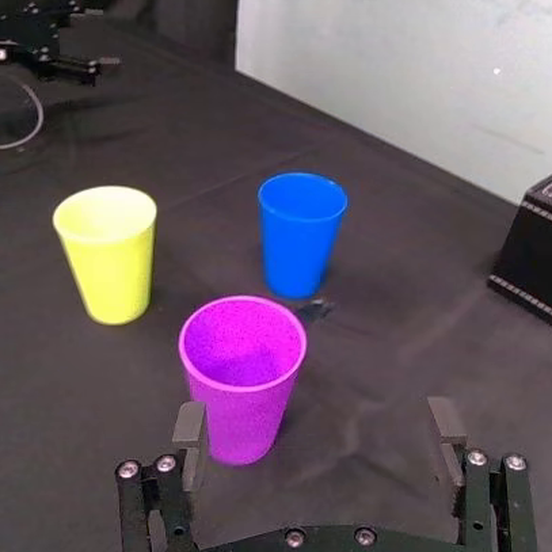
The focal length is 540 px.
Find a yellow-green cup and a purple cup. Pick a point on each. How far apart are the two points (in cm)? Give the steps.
Yellow-green cup: pixel (107, 254), depth ≈ 33.0 cm
Purple cup: pixel (243, 376), depth ≈ 32.6 cm
Offset in the image plane ≈ 11.2 cm
Depth offset = 33.0 - 32.6 = 0.4 cm
Total distance = √(offset in the image plane² + depth offset²) = √(11.2² + 0.4²) = 11.2 cm
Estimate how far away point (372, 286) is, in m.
0.44
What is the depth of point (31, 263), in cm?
42.5
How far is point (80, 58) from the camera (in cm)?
50.0
